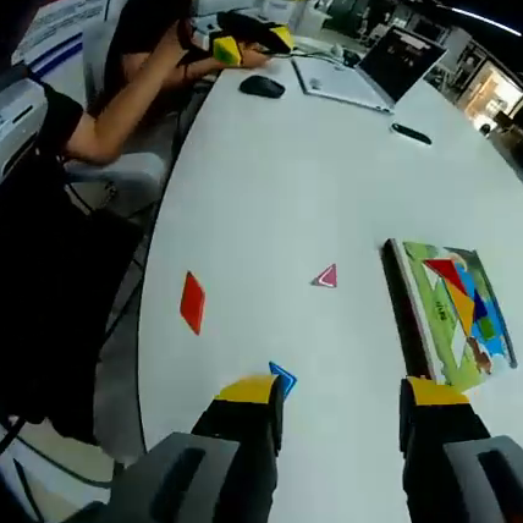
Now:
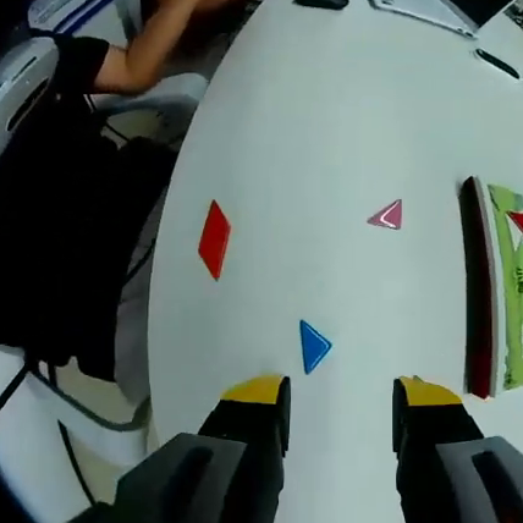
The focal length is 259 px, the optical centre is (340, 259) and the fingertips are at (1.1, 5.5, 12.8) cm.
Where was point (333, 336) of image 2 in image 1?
[296, 373]
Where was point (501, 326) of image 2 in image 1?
[431, 348]
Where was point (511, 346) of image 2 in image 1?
[445, 361]
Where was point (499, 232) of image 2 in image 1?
[416, 278]
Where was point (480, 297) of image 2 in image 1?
[409, 329]
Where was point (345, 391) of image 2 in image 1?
[313, 416]
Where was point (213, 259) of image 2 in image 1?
[193, 319]
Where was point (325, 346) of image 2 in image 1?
[291, 380]
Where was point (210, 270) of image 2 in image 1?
[192, 328]
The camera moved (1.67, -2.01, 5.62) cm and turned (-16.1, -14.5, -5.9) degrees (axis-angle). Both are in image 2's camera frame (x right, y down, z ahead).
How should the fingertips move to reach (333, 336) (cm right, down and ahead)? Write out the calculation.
Same point in image 1: (296, 373)
Lens distortion: too large to triangulate
Depth ≈ 18.4 cm
Right of the camera ≈ -0.5 cm
Down from the camera ≈ 5.7 cm
Offset = (right, down, depth) - fingertips = (-0.5, 5.7, 18.4) - (1.1, 5.5, 12.8) = (-1.6, 0.2, 5.6) cm
Would closing now pinch that exact spot? no
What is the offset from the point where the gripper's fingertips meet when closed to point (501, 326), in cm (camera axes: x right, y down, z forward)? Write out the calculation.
Same point in image 1: (431, 348)
Lens distortion: significant, but it mostly cancels in the depth
Corrected for the turn = (431, 348) rotated by (16.1, 14.5, 5.9) degrees = (498, 290)
Shift in y = 290 - 326 = -36 px
Pixels from centre = 290 - 259 = 31 px
Depth = (focal length × move down - pixels from centre × move ahead) / shift = (259 × (-2.01) - 31 × 5.62) / (-36) = (-520.59 - 174.22) / (-36) = -694.81 / (-36) = 19.3 cm
Right of the camera ≈ 14.4 cm
Down from the camera ≈ 6.0 cm
Offset = (right, down, depth) - fingertips = (14.4, 6.0, 19.3) - (1.1, 5.5, 12.8) = (13.3, 0.5, 6.5) cm
Would closing now pinch that exact spot? no
